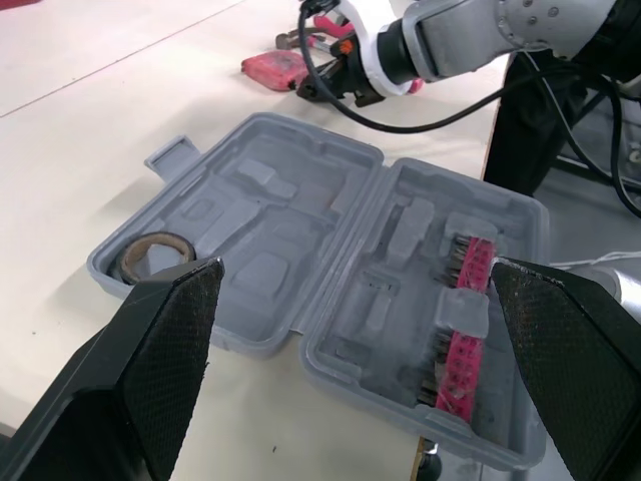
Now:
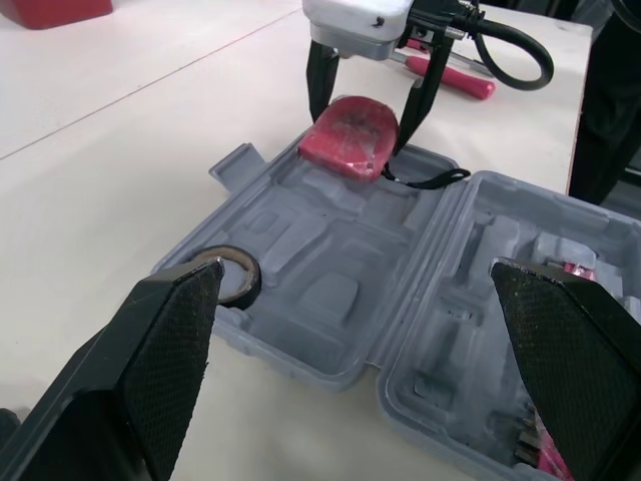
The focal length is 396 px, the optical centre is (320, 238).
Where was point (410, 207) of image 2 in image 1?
[336, 192]
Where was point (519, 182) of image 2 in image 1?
[436, 168]
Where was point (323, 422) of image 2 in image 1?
[252, 384]
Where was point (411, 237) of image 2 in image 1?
[336, 219]
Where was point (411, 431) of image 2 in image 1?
[327, 384]
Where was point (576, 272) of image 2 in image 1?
[479, 244]
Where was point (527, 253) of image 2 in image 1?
[440, 230]
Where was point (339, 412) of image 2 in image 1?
[267, 374]
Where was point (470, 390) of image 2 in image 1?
[384, 349]
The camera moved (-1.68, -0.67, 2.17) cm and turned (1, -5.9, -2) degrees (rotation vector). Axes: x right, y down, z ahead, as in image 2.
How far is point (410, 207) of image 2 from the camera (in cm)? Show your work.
Same point in image 1: (336, 192)
Lens distortion: small
Without the rotation = (336, 192) rotated by (-1, 5.9, 2) degrees = (379, 200)
Shift in x = 379 − 410 = -31 px
Pixels from centre = 379 − 320 = 59 px
Depth = (focal length × move right − pixels from centre × move ahead) / shift = (396 × (-1.68) − 59 × 2.17) / (-31) = (-665.28 − 128.03) / (-31) = -793.31 / (-31) = 25.6 cm
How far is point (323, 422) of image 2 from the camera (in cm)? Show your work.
Same point in image 1: (252, 384)
Lens distortion: small
Without the rotation = (252, 384) rotated by (-1, 5.9, 2) degrees = (288, 388)
Shift in x = 288 − 323 = -35 px
Pixels from centre = 288 − 320 = -32 px
Depth = (focal length × move right − pixels from centre × move ahead) / shift = (396 × (-1.68) − (-32) × 2.17) / (-35) = (-665.28 − (-69.44)) / (-35) = -595.84 / (-35) = 17.0 cm
